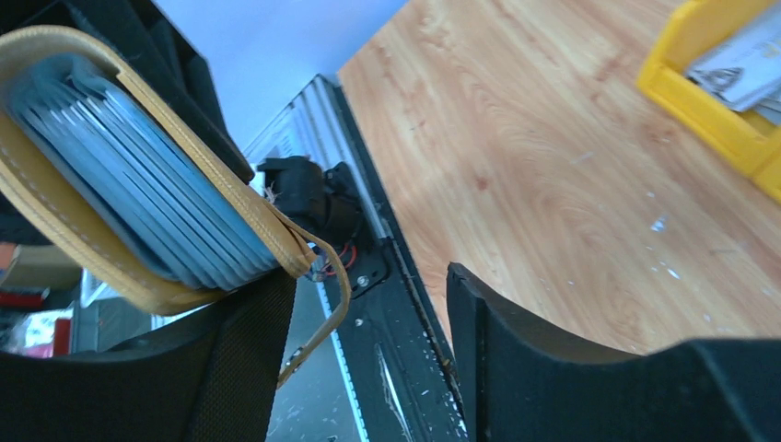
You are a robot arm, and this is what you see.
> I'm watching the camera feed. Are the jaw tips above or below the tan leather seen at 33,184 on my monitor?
The jaw tips appear below the tan leather seen at 33,184 in the picture.
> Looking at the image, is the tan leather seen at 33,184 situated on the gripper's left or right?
Pretty sure it's left.
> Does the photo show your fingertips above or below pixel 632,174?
In the photo, the fingertips are below pixel 632,174.
